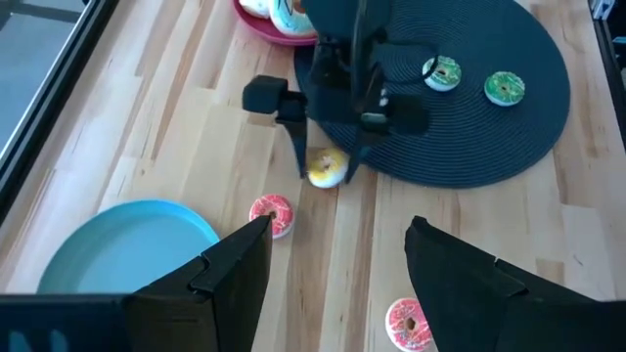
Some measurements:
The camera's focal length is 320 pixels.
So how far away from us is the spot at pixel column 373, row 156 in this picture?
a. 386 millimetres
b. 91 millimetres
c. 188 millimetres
a
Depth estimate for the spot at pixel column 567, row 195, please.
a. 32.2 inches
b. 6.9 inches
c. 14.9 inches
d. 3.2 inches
c
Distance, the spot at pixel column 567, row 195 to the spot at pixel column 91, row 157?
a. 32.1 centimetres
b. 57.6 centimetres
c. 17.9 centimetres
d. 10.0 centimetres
b
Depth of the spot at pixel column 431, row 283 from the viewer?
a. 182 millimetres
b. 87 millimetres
b
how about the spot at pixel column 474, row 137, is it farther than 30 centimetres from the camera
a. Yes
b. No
a
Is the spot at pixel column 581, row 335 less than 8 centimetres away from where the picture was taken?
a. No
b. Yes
b
